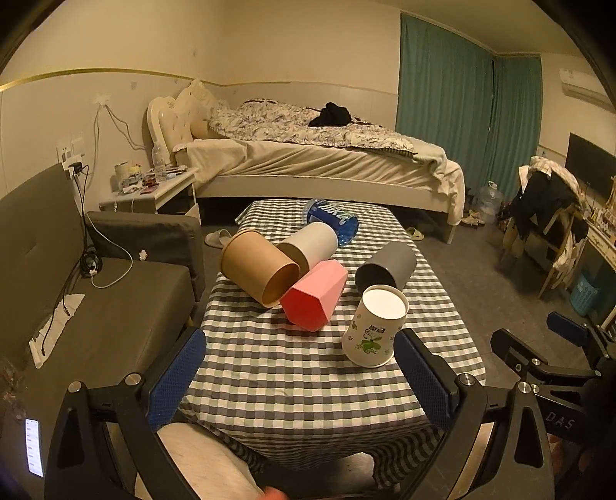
Query: Would you mind estimating how wide the pink hexagonal cup located at x=308, y=304 is, in cm? Number only.
Result: 5.6
Query: What's your best estimate of how long the pink hexagonal cup located at x=308, y=304 is, in cm? Number only.
Result: 10.6
Query: What's the camera depth reading for the brown paper cup located at x=251, y=261, in cm? Number only.
Result: 30.4
Query: Give me the range from the camera to the dark grey cup located at x=392, y=264. In cm, please. Number only.
Result: 31.6
Query: Which of the pink hexagonal cup located at x=308, y=304 and the blue bottle is at the greater distance from the camera?
Result: blue bottle
